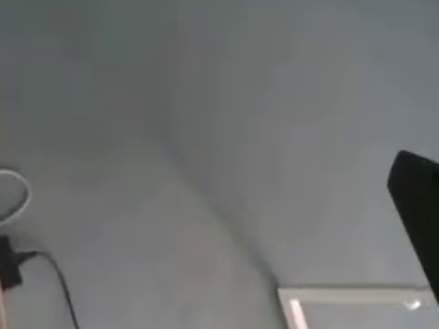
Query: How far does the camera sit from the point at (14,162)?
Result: about 1.04 meters
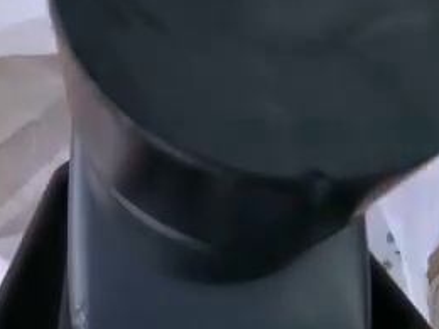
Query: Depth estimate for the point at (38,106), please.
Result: about 0.29 meters
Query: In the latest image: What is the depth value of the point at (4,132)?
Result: about 0.28 meters
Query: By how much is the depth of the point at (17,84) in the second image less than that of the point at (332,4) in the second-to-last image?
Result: 1.57 meters
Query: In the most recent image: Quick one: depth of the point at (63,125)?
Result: about 0.30 meters
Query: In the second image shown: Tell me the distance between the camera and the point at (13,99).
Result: about 0.29 meters
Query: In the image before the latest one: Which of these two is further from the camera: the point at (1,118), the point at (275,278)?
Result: the point at (275,278)
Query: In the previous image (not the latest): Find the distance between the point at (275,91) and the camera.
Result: about 1.61 meters
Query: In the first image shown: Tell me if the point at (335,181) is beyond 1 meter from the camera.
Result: yep
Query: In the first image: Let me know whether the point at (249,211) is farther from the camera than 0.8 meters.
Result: yep
